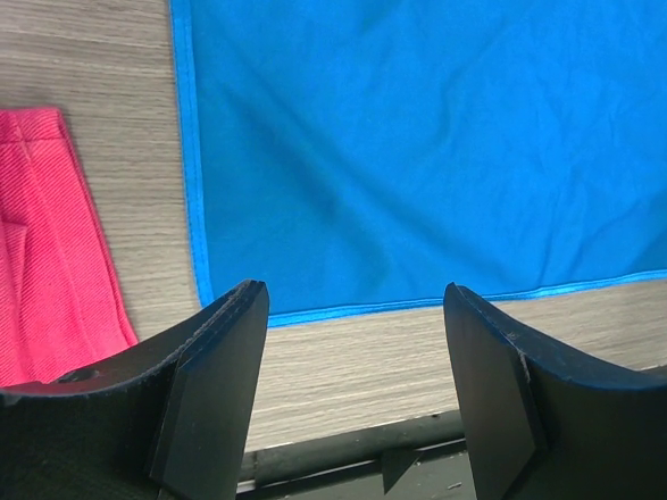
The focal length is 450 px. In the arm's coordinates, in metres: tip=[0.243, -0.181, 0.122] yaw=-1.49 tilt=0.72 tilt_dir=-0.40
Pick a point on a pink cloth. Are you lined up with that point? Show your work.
Pink cloth: at (46, 248)
Spot straight below the gripper: (282, 226)
Gap right in the picture ≈ -0.110 m
Gap up in the picture ≈ 0.001 m
Picture right, in the arm's axes = (cos(yaw), sin(yaw)) = (cos(-1.49), sin(-1.49)) = (0.081, -0.997)
Picture up, in the arm's axes = (-sin(yaw), cos(yaw)) = (0.997, 0.081)
Move = gap right · picture right + gap up · picture up = -0.110 · (0.081, -0.997) + 0.001 · (0.997, 0.081) = (-0.008, 0.110) m
New position = tip + move = (0.243, -0.181) + (-0.008, 0.110) = (0.235, -0.071) m
Distance to move = √((-0.008)² + 0.110²) = 0.110 m
Lined up (within 0.02 m)? 0.110 ≥ 0.02, so no
